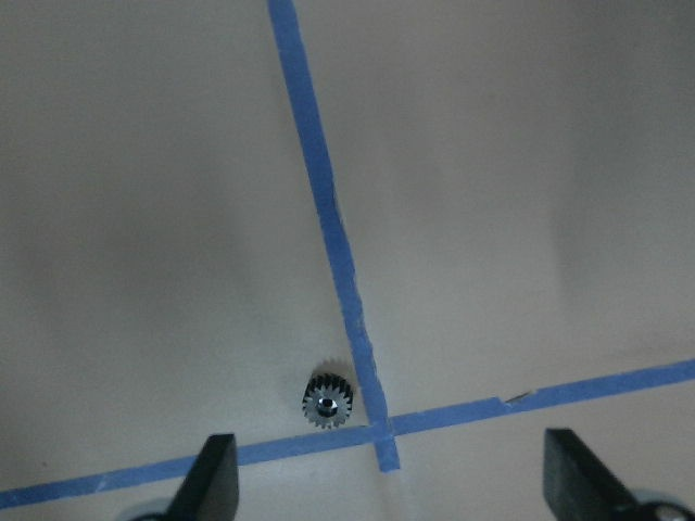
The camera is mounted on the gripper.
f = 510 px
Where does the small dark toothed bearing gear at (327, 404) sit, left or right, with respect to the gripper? left
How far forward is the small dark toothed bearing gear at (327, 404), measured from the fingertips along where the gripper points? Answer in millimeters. 63
